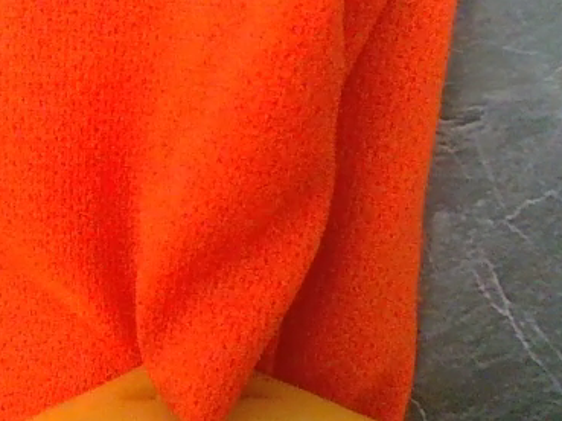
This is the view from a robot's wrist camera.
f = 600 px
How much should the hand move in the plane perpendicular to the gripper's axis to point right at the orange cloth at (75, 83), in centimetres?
2.1 cm left; 4.1 cm up
